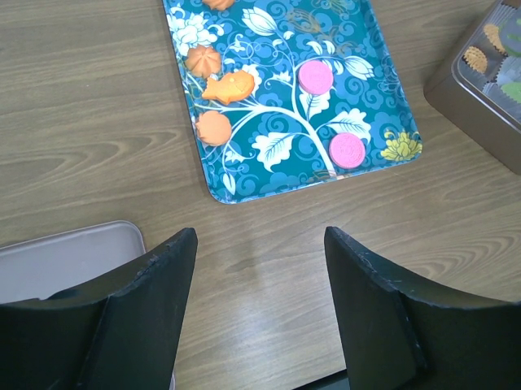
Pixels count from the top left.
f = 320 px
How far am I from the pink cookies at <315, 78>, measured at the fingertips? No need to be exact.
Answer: 30 cm from the fingertips.
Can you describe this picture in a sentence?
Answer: A dark two-fingered gripper is above a wooden surface with a teal floral tray holding orange and pink pieces, a grey tray-like item at the left, and a container with small items at the upper right.
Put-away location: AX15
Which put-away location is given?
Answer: The put-away location given is AX15.
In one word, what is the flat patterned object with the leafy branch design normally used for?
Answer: Serving
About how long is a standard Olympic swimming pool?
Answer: A standard Olympic swimming pool is 50 metres long.
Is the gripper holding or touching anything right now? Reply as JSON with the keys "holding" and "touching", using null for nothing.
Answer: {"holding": null, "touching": null}
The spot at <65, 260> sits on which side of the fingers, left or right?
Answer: Confirmed: left.
